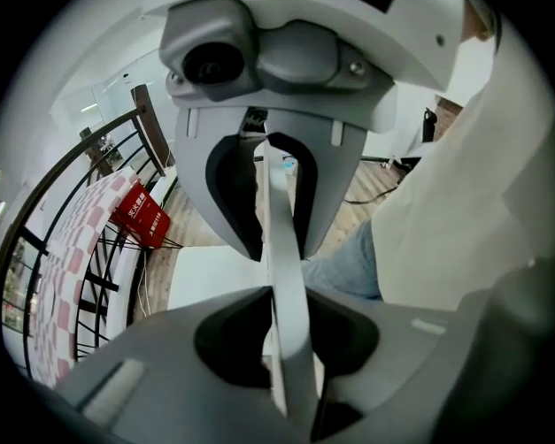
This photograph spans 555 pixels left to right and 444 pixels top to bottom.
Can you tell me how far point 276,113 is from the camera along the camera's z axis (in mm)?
57

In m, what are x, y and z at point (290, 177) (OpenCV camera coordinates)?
(0.154, -0.524, 1.501)

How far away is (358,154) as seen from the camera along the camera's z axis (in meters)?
0.06

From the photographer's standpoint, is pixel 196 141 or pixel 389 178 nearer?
pixel 196 141

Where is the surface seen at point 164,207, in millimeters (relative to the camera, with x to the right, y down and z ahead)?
(-1216, -152, 1184)

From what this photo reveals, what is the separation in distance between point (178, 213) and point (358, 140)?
4.883 feet

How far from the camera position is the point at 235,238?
10.0cm

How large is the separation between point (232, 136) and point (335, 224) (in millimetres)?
1149

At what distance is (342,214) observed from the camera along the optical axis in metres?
1.14

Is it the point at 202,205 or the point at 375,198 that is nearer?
the point at 202,205

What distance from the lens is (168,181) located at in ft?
4.25

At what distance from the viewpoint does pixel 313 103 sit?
0.167ft

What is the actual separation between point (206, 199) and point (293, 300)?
8.2cm

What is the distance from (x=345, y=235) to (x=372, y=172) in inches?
49.33

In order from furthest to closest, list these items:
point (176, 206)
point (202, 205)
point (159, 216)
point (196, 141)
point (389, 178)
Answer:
point (389, 178) → point (176, 206) → point (159, 216) → point (202, 205) → point (196, 141)

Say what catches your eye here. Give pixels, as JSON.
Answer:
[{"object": "seat", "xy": [208, 277]}]

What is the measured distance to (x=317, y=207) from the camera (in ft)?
0.28

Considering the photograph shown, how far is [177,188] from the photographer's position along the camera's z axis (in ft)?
4.40
